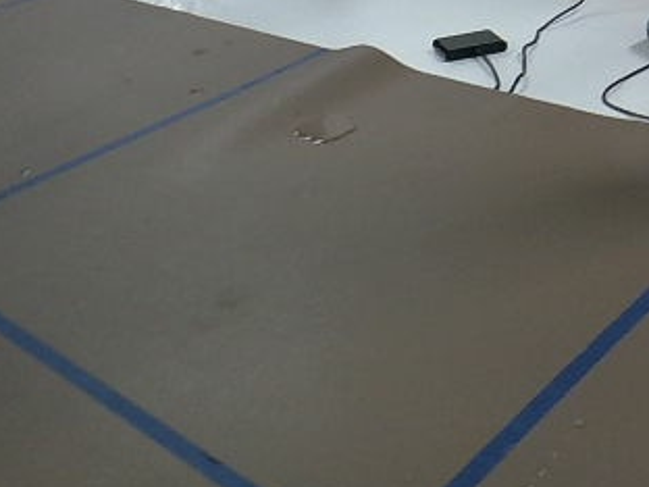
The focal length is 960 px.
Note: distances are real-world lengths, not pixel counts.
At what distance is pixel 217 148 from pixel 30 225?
143 mm

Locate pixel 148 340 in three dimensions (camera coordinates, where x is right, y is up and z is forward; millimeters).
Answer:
(-90, -50, 496)

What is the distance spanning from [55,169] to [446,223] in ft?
0.95

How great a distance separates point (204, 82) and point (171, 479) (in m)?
0.45

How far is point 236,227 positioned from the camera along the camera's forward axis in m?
0.59

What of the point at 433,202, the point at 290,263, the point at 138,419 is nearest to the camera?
the point at 138,419

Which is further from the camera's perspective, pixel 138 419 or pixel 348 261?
pixel 348 261

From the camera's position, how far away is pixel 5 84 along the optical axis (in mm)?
839

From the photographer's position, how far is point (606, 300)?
0.49 m

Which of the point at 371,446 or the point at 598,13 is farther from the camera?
the point at 598,13

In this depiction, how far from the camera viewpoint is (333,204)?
1.970 feet

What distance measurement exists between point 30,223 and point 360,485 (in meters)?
0.32

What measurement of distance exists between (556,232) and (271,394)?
0.20m

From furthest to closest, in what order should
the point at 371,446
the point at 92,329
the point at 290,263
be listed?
1. the point at 290,263
2. the point at 92,329
3. the point at 371,446

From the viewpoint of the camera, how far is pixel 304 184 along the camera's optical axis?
62.9cm

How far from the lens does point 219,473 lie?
40.8 cm

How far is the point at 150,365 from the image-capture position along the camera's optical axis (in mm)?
478

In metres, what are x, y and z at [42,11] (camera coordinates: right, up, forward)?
(-0.291, 0.240, 1.008)

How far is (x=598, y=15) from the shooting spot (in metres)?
1.16

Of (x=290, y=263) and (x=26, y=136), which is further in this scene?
(x=26, y=136)

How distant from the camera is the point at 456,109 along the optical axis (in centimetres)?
70.7

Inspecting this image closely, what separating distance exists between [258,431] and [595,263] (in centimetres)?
21.0

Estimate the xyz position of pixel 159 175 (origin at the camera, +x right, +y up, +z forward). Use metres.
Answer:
(-0.112, 0.046, 0.658)
